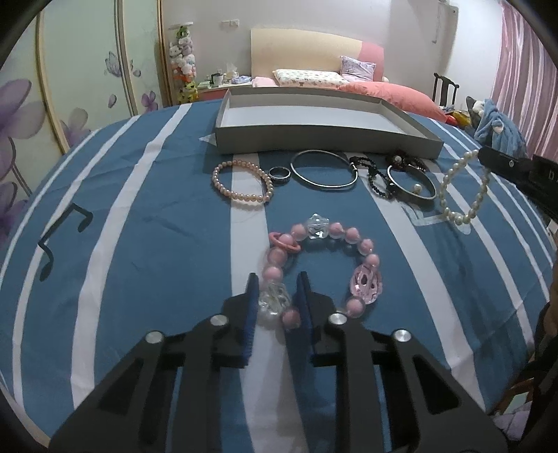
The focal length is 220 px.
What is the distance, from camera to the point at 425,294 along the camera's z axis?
12.3 centimetres

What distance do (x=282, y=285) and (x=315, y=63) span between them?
233.0 centimetres

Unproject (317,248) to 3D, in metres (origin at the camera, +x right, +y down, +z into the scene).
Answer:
(0.027, 0.015, 0.148)

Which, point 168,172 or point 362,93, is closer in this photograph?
point 168,172

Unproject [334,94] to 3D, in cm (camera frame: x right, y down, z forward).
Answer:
(11.1, -26.5, 35.8)

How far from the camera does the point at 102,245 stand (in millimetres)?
139

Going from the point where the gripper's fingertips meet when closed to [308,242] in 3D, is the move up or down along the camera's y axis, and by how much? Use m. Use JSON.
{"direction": "up", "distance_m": 0.024}

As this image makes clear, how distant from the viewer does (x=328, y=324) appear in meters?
0.068

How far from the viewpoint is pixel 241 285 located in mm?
129

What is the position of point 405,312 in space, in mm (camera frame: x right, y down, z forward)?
(84, 56, 116)

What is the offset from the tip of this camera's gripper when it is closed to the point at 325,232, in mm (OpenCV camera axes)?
(35, -31, 25)

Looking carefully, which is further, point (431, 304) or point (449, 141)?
point (449, 141)

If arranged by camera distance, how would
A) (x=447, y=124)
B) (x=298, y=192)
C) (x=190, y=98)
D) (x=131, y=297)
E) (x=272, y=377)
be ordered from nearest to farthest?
(x=272, y=377) < (x=131, y=297) < (x=298, y=192) < (x=447, y=124) < (x=190, y=98)

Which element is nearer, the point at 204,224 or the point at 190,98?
the point at 204,224

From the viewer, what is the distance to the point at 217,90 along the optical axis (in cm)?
156.2

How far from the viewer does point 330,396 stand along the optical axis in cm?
8.5

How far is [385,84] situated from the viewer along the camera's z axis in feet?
3.548

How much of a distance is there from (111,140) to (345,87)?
1.522 meters

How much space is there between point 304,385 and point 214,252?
0.103 metres

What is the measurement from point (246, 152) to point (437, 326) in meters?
0.243

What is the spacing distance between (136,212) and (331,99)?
389 millimetres

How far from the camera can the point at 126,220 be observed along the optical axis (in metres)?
0.158

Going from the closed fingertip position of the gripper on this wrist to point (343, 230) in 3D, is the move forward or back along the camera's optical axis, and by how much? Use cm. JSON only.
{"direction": "forward", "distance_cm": 2.2}

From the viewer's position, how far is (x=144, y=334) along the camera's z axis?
0.330 feet

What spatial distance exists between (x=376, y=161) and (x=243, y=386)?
257 millimetres

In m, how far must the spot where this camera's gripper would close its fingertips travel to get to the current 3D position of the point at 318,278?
0.026

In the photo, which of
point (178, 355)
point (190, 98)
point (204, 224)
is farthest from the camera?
point (190, 98)
